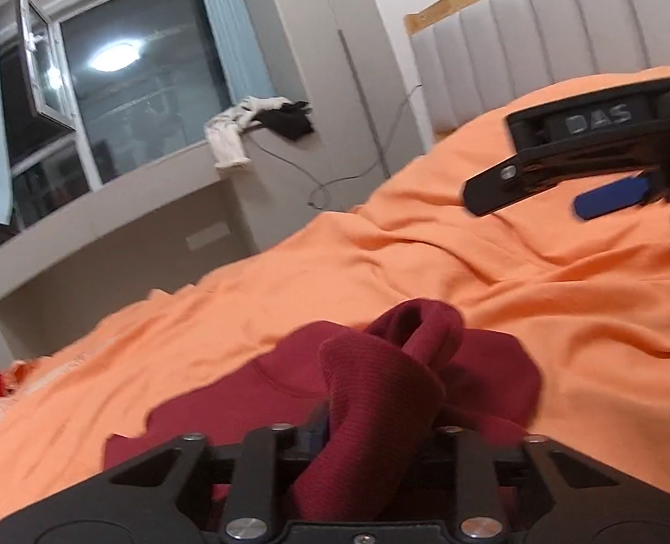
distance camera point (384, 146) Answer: approx. 1.97 m
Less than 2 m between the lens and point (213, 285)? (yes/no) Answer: yes
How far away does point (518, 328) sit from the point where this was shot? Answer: approx. 0.26 m
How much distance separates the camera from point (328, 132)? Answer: approx. 1.86 m
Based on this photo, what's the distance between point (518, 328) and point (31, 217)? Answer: approx. 2.73 m
